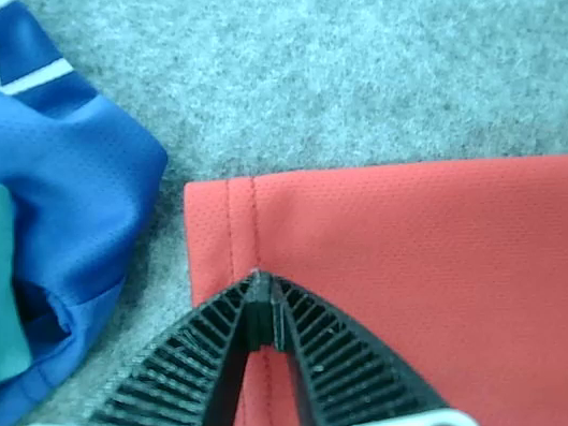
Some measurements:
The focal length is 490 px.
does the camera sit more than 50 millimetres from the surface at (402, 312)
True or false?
true
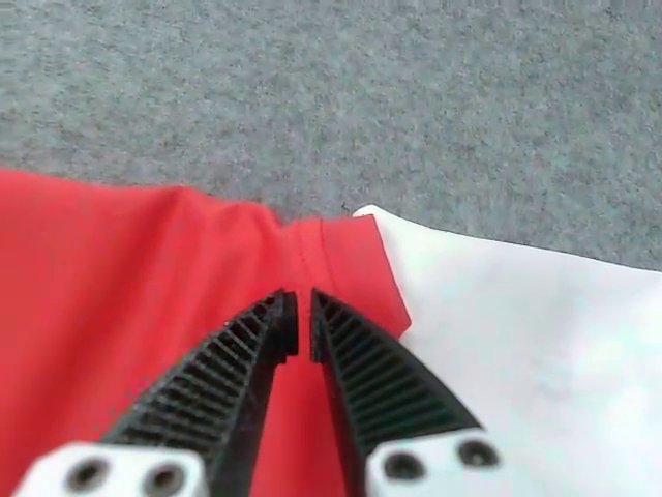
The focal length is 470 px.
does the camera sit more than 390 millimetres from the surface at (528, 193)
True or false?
false
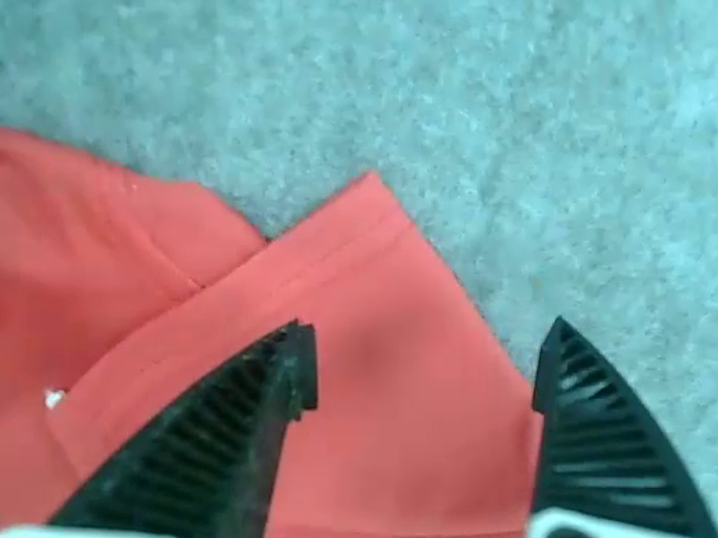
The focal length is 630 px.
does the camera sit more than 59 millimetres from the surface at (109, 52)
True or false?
true
